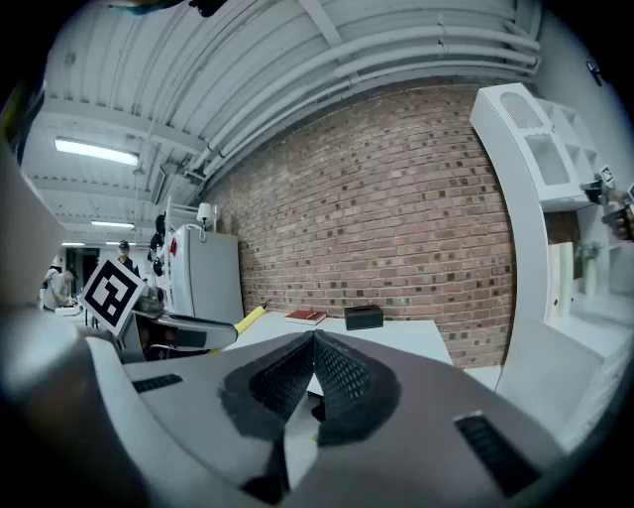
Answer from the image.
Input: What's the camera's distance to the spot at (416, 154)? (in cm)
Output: 73.4 cm
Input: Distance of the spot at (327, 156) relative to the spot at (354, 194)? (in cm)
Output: 41.1 cm
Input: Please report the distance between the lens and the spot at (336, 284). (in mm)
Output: 975 mm
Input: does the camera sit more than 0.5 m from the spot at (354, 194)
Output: yep
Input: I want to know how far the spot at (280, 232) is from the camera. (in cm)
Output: 121.0 cm
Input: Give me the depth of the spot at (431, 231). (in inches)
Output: 28.1 in
